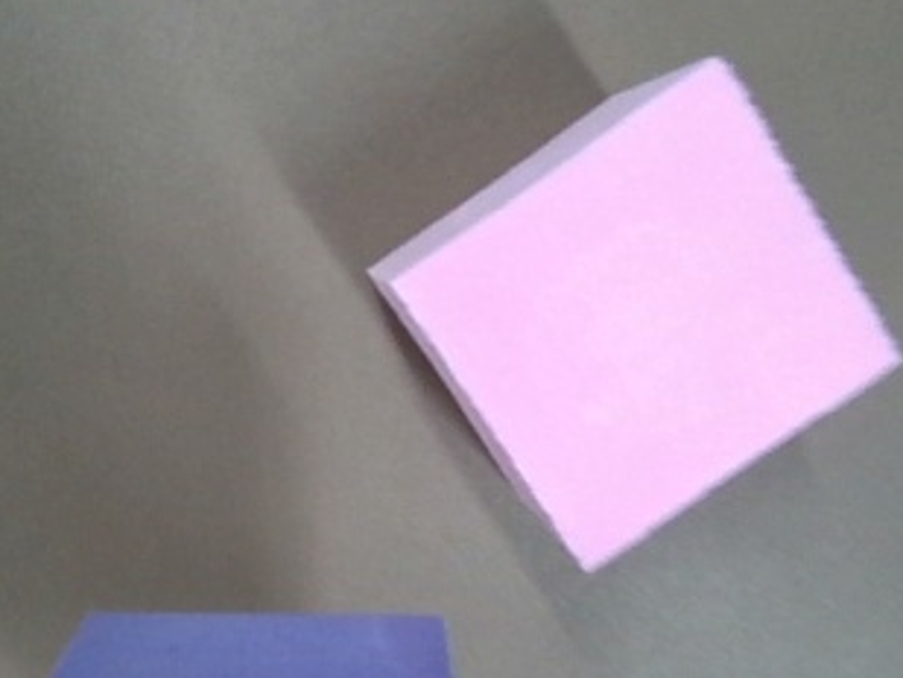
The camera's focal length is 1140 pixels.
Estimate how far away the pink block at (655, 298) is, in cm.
18.2
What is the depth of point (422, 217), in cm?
23.9
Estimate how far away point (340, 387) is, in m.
0.245
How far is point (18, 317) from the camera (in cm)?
24.2
